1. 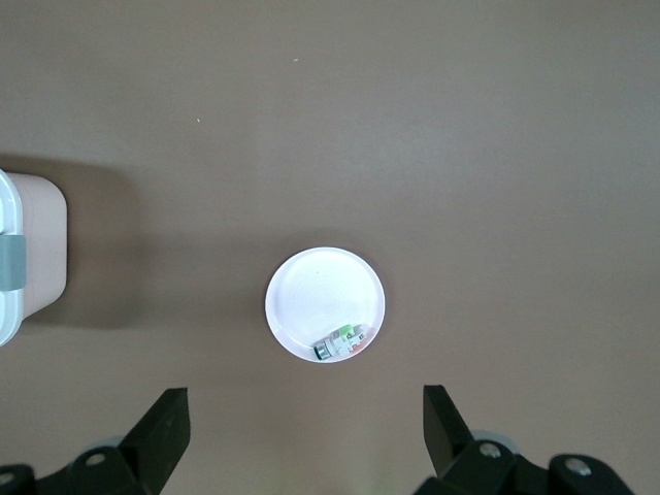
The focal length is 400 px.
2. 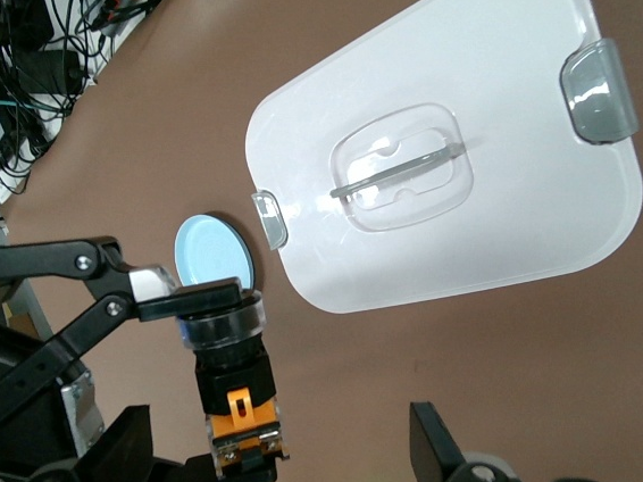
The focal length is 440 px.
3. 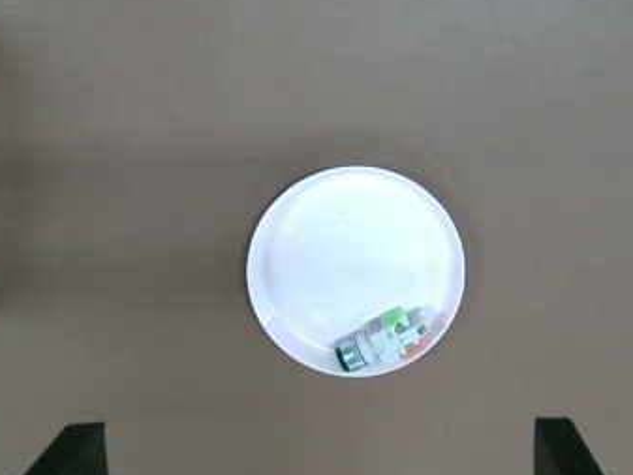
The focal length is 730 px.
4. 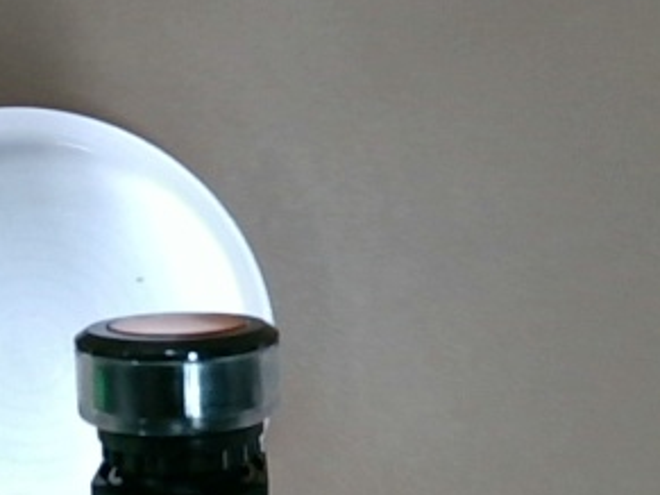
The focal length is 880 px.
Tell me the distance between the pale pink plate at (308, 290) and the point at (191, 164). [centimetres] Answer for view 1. 26.1 centimeters
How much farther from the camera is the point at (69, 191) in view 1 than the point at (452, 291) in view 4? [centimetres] 23.9 centimeters
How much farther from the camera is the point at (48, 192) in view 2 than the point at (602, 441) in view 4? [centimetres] 65.6 centimeters
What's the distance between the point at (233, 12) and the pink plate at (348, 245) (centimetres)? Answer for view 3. 21.8 centimeters
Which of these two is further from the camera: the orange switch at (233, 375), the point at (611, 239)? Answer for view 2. the point at (611, 239)
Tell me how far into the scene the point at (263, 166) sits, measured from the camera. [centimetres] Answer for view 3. 62.0 centimeters
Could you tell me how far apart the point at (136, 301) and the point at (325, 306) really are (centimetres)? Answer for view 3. 16.5 centimeters
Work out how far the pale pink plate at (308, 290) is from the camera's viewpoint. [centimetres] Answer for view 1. 62.7 centimeters
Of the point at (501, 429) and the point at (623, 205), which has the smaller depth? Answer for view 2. the point at (623, 205)
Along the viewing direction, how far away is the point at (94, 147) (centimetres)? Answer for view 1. 58.8 centimeters
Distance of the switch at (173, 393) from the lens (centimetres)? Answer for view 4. 13.8 centimeters
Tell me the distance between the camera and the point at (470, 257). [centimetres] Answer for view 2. 37.6 centimeters
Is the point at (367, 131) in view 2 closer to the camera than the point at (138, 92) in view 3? yep
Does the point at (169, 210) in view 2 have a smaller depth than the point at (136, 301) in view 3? nope
